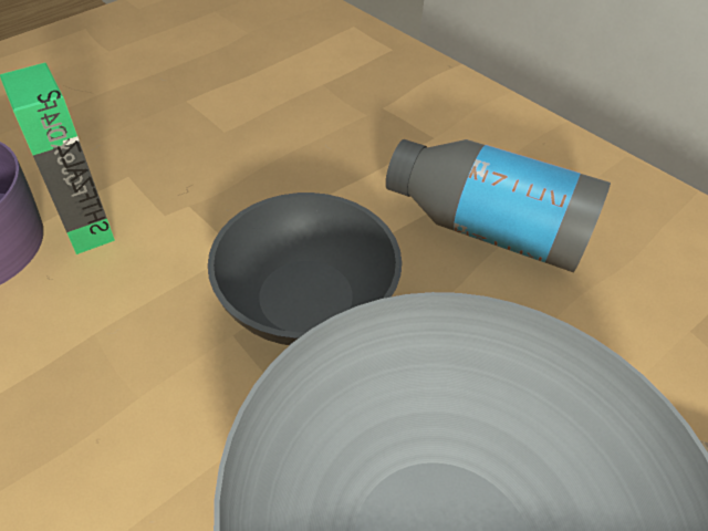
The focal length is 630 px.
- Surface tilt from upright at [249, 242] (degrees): 31
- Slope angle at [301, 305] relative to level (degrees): 0
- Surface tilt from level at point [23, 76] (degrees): 0
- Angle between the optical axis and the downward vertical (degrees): 41
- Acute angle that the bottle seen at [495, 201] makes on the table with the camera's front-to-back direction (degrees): 67
